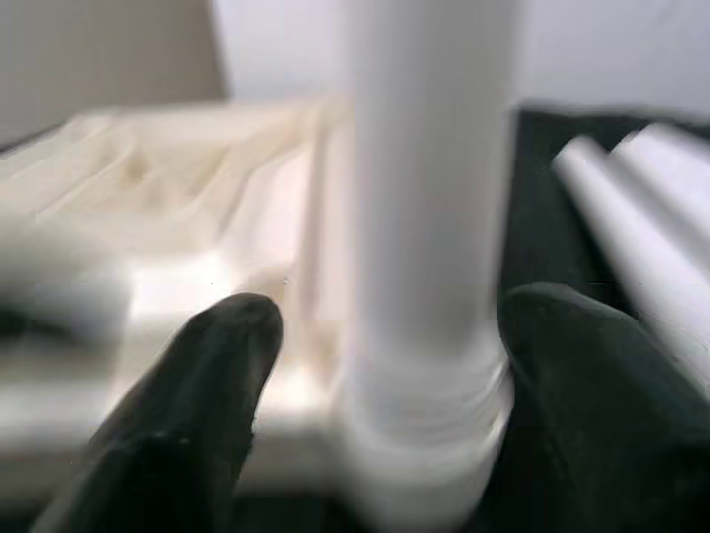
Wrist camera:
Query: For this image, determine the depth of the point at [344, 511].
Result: Close to 12 cm.
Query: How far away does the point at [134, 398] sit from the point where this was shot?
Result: About 6 cm.
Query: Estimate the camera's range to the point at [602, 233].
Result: About 27 cm from the camera.
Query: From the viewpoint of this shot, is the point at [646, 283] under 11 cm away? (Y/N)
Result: N
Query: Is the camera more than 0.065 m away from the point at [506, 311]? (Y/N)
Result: Y
